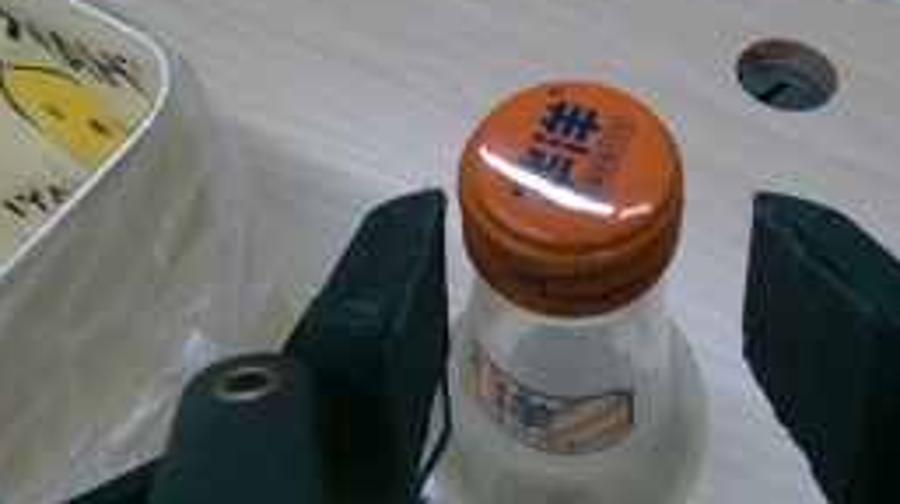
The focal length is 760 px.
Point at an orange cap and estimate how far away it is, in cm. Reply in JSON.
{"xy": [590, 187], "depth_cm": 8.6}
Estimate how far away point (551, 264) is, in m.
0.084
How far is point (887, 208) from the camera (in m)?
0.331
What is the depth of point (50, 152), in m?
0.309
